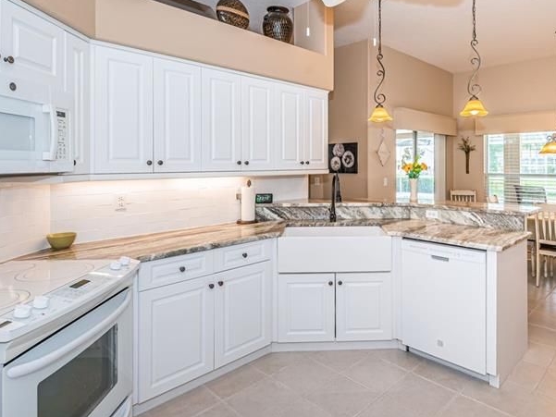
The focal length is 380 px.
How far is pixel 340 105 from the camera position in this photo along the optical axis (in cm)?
496

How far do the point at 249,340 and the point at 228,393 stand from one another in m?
0.37

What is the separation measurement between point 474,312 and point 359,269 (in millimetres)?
841

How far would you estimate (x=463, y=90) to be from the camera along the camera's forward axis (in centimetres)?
587

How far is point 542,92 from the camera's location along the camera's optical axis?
4.95m

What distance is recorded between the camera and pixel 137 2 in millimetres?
2529

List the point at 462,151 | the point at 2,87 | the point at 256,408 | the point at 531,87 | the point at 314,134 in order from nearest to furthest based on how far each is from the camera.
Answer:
1. the point at 2,87
2. the point at 256,408
3. the point at 314,134
4. the point at 531,87
5. the point at 462,151

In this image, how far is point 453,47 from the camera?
15.2 ft

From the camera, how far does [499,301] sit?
2.24m

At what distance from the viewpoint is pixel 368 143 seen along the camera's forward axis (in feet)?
15.2

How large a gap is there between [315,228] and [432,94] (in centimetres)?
394

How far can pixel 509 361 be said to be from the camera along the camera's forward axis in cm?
242

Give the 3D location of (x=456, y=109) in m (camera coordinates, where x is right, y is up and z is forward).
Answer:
(3.12, 1.72, 6.00)

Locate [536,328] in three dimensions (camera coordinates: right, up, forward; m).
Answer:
(2.23, -1.03, 3.02)

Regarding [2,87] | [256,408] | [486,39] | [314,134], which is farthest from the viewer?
[486,39]

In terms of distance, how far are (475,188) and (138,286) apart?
5.49 m

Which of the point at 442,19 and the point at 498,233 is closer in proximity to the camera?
the point at 498,233

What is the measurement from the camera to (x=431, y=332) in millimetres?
2610

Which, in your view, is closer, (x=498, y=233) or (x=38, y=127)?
(x=38, y=127)

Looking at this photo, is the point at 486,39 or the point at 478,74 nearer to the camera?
the point at 486,39

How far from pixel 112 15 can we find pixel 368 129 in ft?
10.2

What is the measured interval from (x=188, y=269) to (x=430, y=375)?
175 centimetres

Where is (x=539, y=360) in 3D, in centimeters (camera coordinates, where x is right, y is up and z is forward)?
(191, -110, 256)
